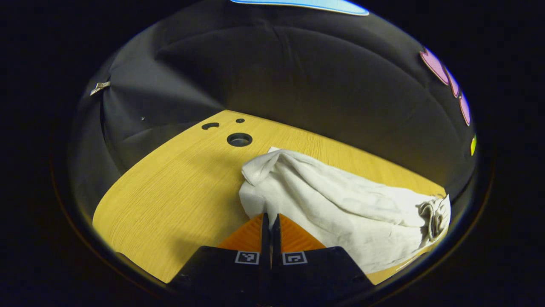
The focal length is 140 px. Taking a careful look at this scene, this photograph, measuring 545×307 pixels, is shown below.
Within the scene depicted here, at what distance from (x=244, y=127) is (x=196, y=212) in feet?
0.76

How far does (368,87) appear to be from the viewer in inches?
6.41

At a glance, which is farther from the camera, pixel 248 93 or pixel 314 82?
pixel 248 93

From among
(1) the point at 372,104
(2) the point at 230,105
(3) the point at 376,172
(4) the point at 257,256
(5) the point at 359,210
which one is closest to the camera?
(4) the point at 257,256

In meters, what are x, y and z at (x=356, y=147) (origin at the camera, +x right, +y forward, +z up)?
(0.211, 0.294, 0.027)

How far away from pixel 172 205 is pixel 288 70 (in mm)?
305

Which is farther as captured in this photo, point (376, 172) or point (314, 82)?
point (376, 172)

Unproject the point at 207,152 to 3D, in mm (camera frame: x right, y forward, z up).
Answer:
(-117, 225, 10)

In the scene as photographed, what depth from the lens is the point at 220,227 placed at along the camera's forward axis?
5.16 inches

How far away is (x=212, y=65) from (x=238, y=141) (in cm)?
22.0

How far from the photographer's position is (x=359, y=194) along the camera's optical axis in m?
0.18

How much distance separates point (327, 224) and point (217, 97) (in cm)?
39.3

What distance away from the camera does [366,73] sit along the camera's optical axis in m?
0.14

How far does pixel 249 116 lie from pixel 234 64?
169mm

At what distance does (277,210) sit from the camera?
0.481 ft

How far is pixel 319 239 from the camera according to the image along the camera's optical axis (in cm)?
12.6

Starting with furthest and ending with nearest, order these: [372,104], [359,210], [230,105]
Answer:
[230,105]
[372,104]
[359,210]

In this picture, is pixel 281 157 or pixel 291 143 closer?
pixel 281 157

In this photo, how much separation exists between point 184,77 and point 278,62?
0.28 m

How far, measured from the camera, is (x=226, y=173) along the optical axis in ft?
0.64

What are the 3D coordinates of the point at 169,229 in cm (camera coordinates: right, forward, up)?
(-12.6, 10.8, -10.0)

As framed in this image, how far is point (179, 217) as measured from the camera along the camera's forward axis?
126 millimetres

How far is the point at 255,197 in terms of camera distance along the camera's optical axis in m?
0.16
